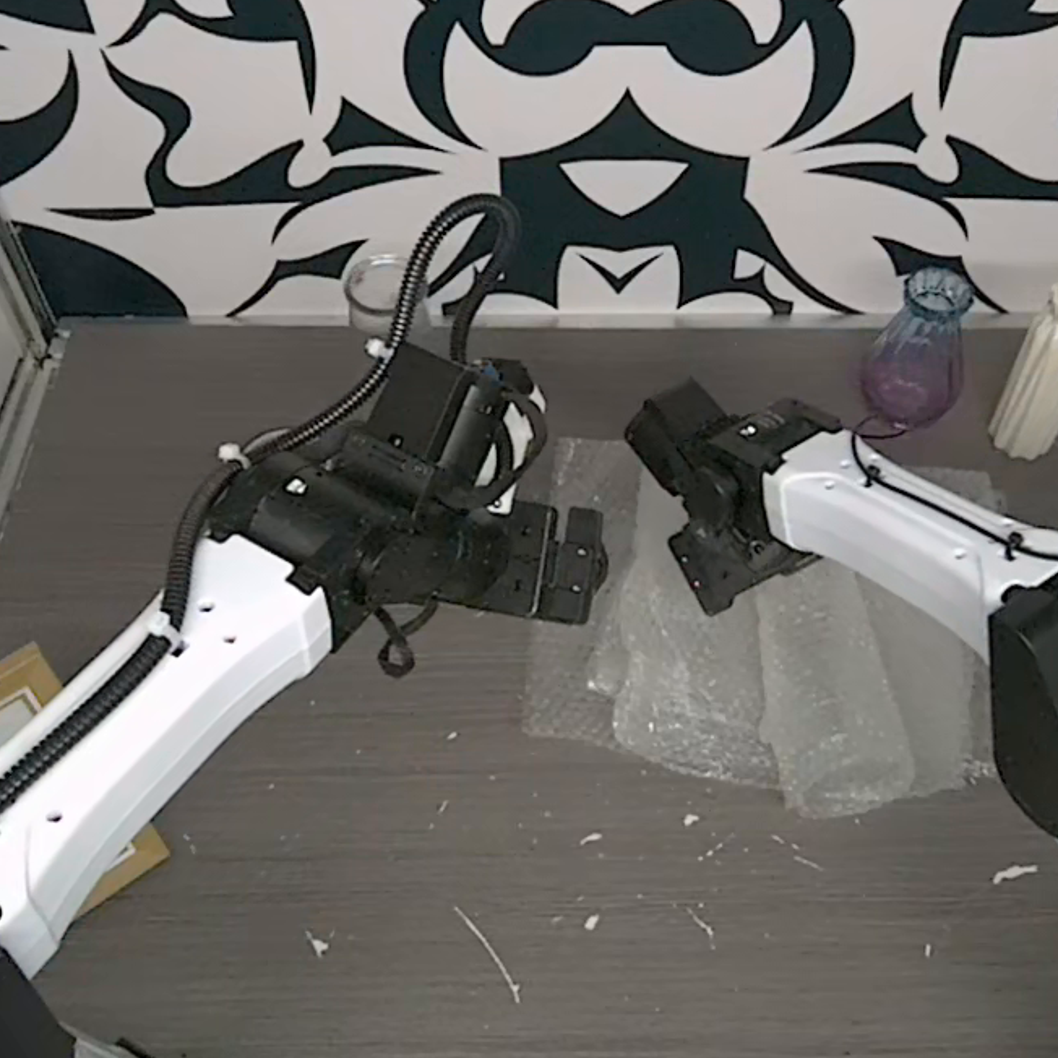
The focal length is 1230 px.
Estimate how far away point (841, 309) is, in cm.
127.0
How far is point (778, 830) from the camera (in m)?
0.90
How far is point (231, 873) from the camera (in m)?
0.88
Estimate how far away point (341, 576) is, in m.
0.53
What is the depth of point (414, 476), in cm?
59.3
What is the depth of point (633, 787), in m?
0.93
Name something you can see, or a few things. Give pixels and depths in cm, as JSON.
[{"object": "left bubble-wrapped roll", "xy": [823, 727], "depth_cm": 86.5}, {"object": "purple blue glass vase", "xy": [920, 352], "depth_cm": 107.3}]
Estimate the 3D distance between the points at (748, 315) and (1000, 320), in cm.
25.6
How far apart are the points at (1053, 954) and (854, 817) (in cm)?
15.8
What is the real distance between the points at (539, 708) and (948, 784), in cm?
30.7
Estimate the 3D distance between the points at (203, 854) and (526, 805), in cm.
23.7
